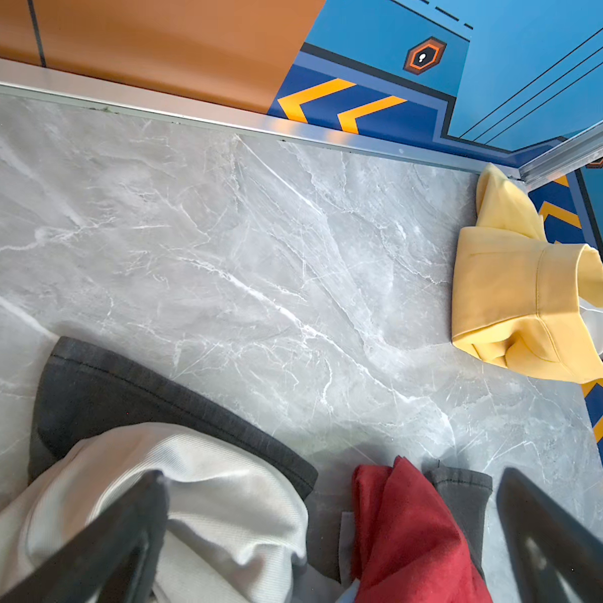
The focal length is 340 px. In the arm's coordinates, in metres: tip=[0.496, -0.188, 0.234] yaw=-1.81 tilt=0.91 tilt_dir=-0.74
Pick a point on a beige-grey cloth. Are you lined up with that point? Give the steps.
Beige-grey cloth: pixel (234, 545)
Spot straight below the gripper: (210, 446)
Offset right in the picture ≈ 0.015 m
Offset up in the picture ≈ -0.049 m
Picture right, in the arm's axes = (cos(yaw), sin(yaw)) = (cos(-1.81), sin(-1.81)) = (-0.237, -0.972)
Picture up, in the arm's axes = (-sin(yaw), cos(yaw)) = (0.972, -0.237)
Move = offset right × picture right + offset up × picture up = 0.015 × (-0.237, -0.972) + (-0.049) × (0.972, -0.237) = (-0.051, -0.003) m
New position = tip + move = (0.496, -0.188) + (-0.051, -0.003) = (0.445, -0.191) m
Distance to move = √((-0.051)² + (-0.003)²) = 0.051 m
Lined up (within 0.02 m)? 0.051 ≥ 0.02, so no
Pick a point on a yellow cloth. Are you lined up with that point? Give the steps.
Yellow cloth: pixel (522, 279)
Spot straight below the gripper: (210, 446)
Offset right in the picture ≈ 0.345 m
Offset up in the picture ≈ 0.160 m
Picture right, in the arm's axes = (cos(yaw), sin(yaw)) = (cos(-1.81), sin(-1.81)) = (-0.237, -0.972)
Picture up, in the arm's axes = (-sin(yaw), cos(yaw)) = (0.972, -0.237)
Move = offset right × picture right + offset up × picture up = 0.345 × (-0.237, -0.972) + 0.160 × (0.972, -0.237) = (0.074, -0.373) m
New position = tip + move = (0.496, -0.188) + (0.074, -0.373) = (0.570, -0.561) m
Distance to move = √(0.074² + (-0.373)²) = 0.380 m
Lined up (within 0.02 m)? 0.380 ≥ 0.02, so no
